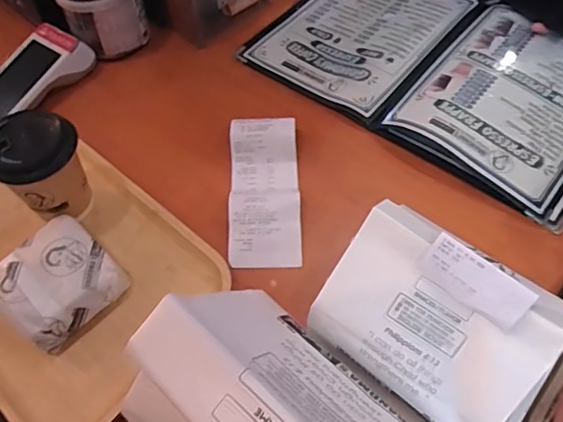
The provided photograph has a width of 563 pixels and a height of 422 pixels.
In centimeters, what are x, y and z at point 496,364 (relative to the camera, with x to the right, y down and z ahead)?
(15.8, 11.3, 38.8)

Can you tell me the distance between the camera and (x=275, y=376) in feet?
1.127

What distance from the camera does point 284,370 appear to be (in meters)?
0.358

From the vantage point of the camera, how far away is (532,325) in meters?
0.376

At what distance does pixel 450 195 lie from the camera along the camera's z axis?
58.1 centimetres

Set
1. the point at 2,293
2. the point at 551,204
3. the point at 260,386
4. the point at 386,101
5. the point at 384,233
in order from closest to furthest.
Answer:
the point at 260,386 < the point at 384,233 < the point at 2,293 < the point at 551,204 < the point at 386,101

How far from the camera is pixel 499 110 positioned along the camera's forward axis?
0.628 metres

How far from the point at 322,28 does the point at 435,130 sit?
25.5 centimetres

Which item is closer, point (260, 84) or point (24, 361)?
point (24, 361)

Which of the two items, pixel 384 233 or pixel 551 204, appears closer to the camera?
pixel 384 233

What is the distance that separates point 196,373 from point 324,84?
465 mm

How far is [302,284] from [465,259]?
0.193 metres

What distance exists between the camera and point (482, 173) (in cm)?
58.8

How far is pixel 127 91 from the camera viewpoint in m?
0.684

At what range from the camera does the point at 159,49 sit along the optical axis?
2.415ft

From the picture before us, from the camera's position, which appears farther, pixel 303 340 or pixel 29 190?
pixel 29 190

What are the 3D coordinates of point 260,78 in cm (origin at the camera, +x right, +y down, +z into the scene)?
(-2.9, -18.0, 69.2)

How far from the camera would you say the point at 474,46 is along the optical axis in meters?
0.691

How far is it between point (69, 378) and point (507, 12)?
2.355 ft

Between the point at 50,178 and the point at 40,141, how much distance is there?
36 millimetres

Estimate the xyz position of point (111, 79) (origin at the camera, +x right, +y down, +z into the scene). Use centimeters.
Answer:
(-23.7, -18.4, 70.7)

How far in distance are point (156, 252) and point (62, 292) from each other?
0.102 metres

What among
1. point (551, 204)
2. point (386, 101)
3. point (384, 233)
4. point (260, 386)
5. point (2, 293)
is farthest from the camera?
point (386, 101)
